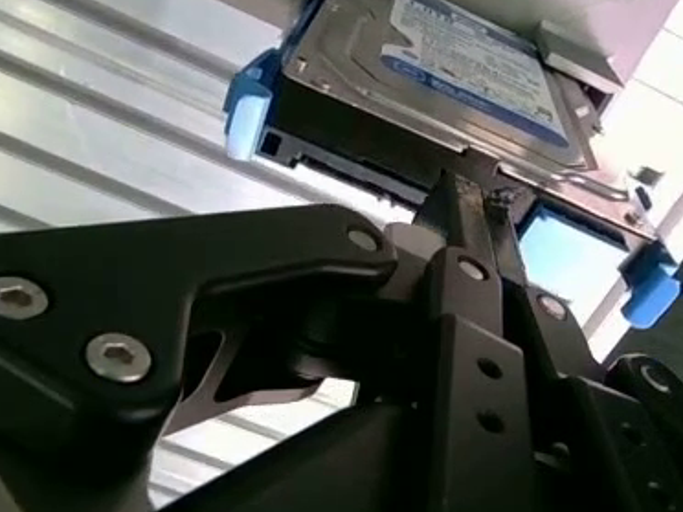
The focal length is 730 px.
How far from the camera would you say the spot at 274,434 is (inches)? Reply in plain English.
Somewhere near 17.2 inches.
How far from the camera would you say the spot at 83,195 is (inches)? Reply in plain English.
Somewhere near 14.5 inches.
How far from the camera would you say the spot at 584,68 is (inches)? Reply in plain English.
Somewhere near 10.5 inches.
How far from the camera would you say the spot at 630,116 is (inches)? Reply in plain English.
Somewhere near 12.4 inches.
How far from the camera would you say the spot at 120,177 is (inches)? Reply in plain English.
Somewhere near 14.2 inches.
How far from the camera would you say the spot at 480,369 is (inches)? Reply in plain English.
Somewhere near 3.7 inches.
